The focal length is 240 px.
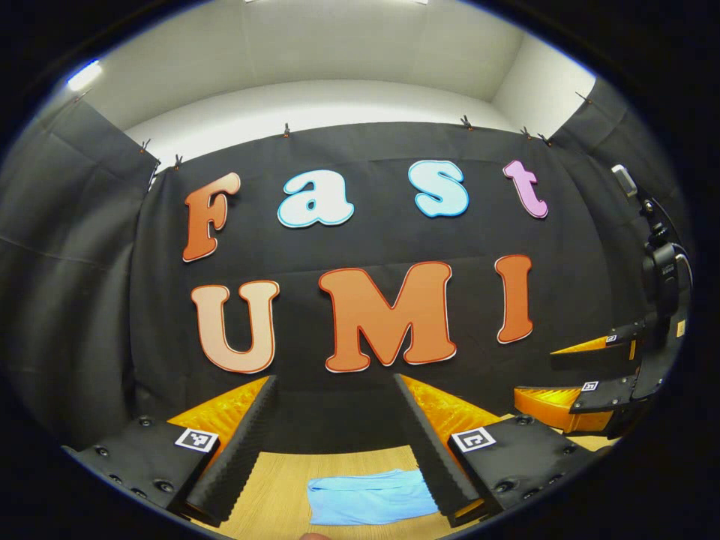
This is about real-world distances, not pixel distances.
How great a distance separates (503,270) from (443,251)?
232 mm

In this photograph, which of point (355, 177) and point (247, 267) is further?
point (355, 177)

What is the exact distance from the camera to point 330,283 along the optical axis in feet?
2.213

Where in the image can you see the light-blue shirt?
(369, 496)

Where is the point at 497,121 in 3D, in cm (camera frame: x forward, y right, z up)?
(117.6, 102.1, 119.1)

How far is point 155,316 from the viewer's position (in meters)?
0.671

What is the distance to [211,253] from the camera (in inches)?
29.54

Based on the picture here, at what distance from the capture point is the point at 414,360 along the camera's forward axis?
0.625 metres

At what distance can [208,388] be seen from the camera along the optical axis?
59.3 centimetres

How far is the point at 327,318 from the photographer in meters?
0.648

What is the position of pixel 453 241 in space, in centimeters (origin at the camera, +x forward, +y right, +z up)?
(76.8, 31.8, 11.1)

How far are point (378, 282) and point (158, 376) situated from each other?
3.066 ft

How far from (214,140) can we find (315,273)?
122.9 cm

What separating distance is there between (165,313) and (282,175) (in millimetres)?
781

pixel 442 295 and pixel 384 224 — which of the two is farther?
pixel 384 224

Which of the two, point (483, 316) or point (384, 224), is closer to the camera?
point (483, 316)

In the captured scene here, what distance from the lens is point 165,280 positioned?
2.377ft

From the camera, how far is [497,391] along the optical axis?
22.90 inches
